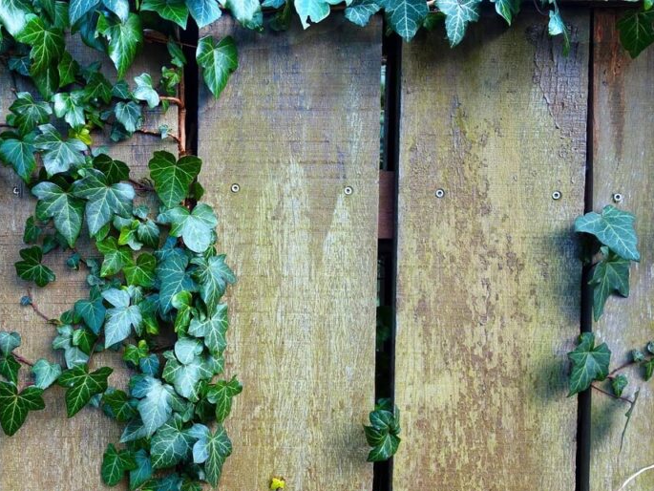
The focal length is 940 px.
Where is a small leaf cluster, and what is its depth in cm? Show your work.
Pixel: (602, 286)
Edge pixels: (608, 205), (628, 415)
Size in pixels = √((628 - 608)² + (415 - 205)²) = 211 px
True size ≈ 16.7 cm
Distance from the camera = focal length × true size / size in pixels = 940 × 16.7 / 211 = 74.4 cm
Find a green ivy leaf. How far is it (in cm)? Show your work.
Pixel: (608, 279)
Edge pixels: (596, 320), (616, 254)
Size in pixels = √((616 - 596)² + (320 - 254)²) = 69 px
True size ≈ 5.5 cm
Distance from the camera = focal length × true size / size in pixels = 940 × 5.5 / 69 = 74.9 cm
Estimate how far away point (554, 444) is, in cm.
76.5
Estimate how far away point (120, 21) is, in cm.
72.2
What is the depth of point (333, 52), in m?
0.759
